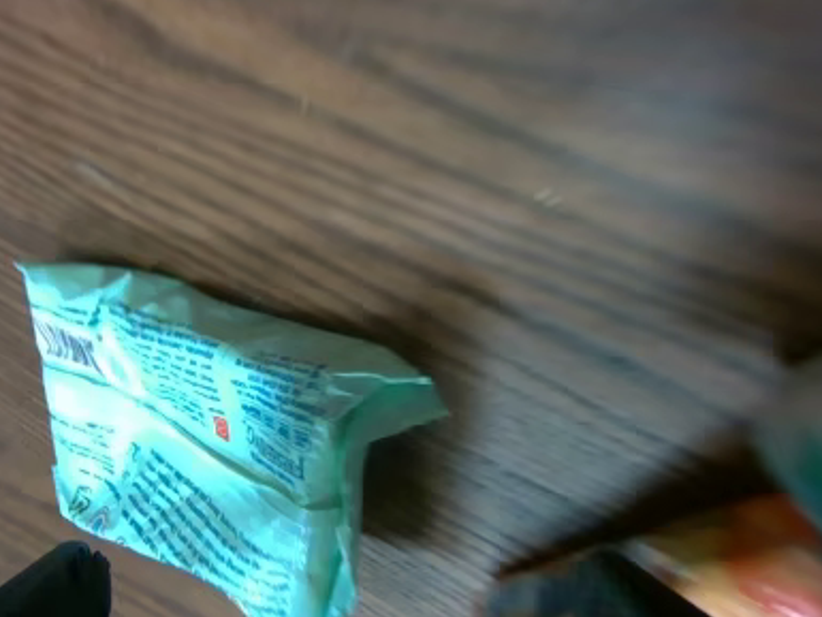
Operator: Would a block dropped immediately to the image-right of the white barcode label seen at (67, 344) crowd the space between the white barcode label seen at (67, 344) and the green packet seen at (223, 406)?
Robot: Yes
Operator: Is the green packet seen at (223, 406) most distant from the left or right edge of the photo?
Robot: Right
